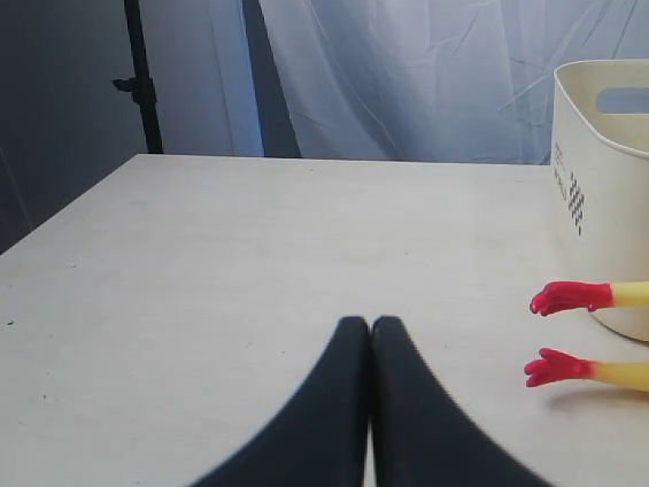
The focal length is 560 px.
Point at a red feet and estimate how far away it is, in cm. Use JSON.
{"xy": [568, 296], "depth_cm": 32.5}
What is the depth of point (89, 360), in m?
0.407
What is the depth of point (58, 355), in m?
0.413
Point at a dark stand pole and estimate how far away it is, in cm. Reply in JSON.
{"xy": [138, 59], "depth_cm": 78.9}
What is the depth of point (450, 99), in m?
0.827
